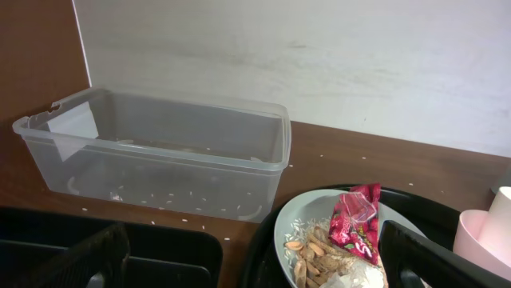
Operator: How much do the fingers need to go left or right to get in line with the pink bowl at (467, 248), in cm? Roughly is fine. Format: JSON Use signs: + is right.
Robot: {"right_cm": 22}
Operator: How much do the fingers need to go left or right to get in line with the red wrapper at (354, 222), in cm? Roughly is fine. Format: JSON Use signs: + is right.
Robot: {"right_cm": 11}
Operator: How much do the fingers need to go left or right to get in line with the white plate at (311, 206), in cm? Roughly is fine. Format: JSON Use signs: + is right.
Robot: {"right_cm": 7}
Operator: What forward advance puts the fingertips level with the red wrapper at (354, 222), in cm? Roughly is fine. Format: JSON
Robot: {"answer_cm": 15}
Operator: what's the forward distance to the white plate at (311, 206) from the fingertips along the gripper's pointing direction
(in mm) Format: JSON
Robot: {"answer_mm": 204}
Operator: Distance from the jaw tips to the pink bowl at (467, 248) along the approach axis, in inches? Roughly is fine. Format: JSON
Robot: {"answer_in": 5}
